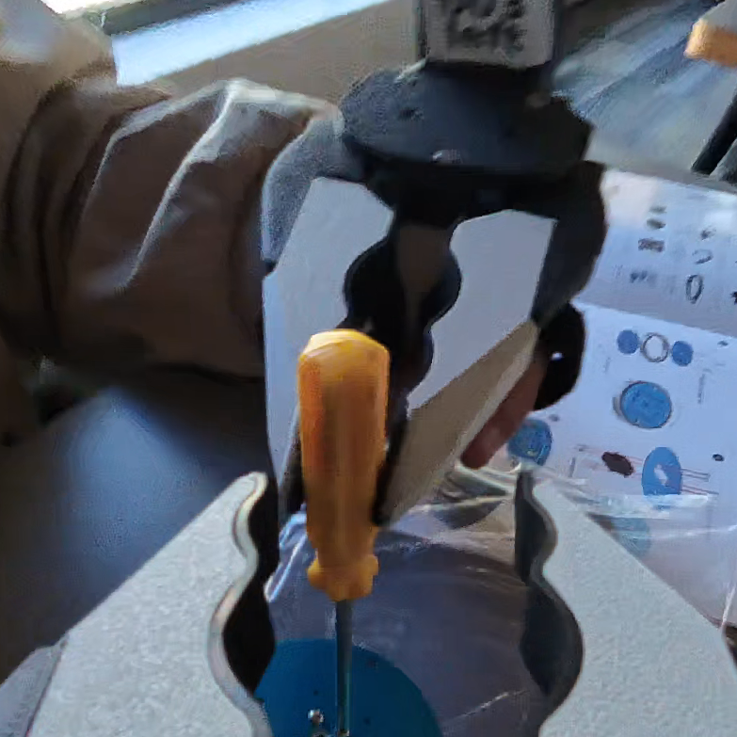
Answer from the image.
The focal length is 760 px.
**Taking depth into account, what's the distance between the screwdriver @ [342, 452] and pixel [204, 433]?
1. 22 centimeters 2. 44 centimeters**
1

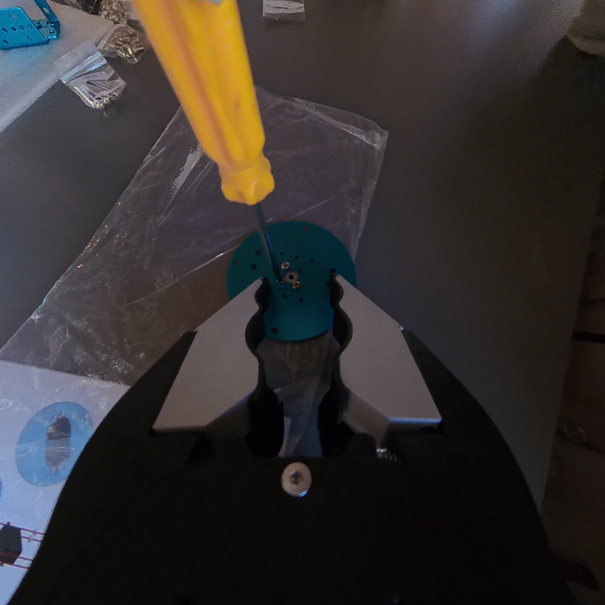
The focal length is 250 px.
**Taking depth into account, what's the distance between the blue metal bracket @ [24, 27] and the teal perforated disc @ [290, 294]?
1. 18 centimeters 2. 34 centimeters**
2

